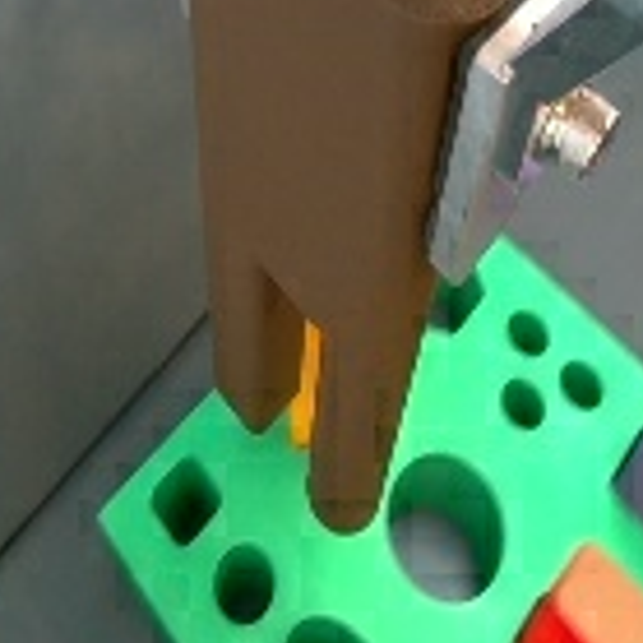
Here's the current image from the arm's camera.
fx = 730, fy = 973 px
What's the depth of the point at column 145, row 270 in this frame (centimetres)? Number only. 39.8
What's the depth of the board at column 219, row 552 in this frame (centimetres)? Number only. 32.2
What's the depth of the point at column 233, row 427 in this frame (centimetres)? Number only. 34.7
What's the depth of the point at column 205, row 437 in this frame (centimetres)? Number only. 34.5
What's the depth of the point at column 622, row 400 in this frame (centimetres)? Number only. 36.3
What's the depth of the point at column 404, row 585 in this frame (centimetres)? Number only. 31.9
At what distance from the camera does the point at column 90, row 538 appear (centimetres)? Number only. 37.2
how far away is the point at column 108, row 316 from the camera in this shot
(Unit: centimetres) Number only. 38.7
